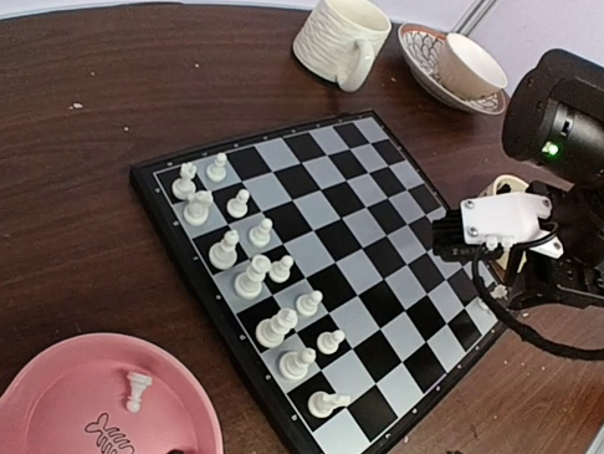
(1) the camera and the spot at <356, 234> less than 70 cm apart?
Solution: Yes
